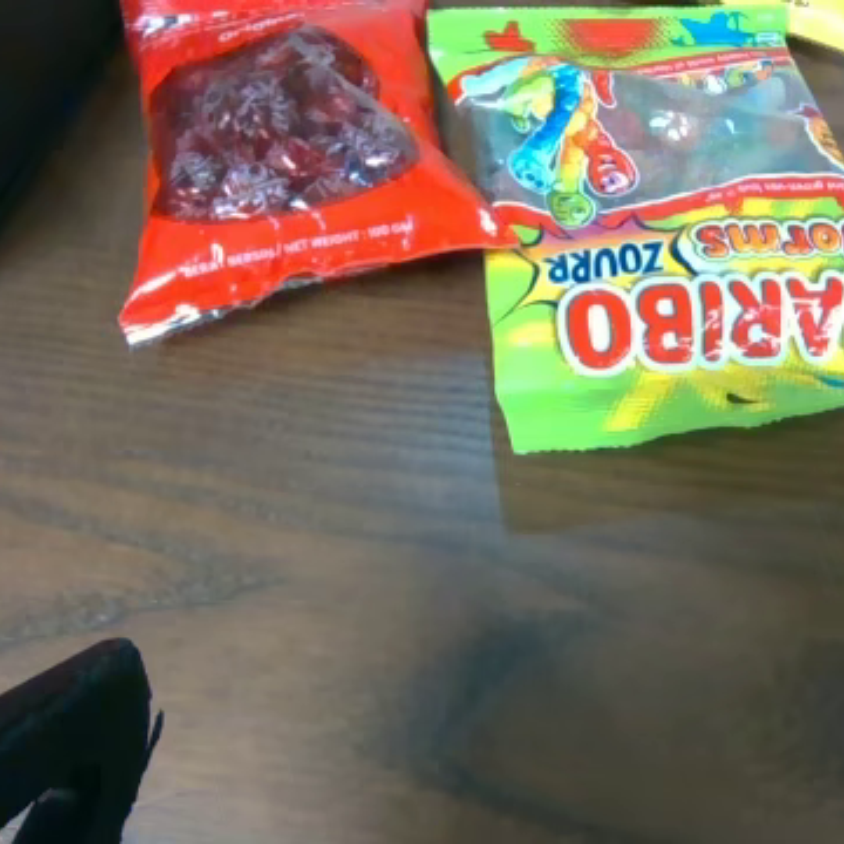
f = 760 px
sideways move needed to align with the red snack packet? 2.3 inches left or so.
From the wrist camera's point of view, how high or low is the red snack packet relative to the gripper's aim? Around 1.6 inches up, I think.
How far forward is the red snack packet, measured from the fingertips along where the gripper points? 6.0 inches forward.
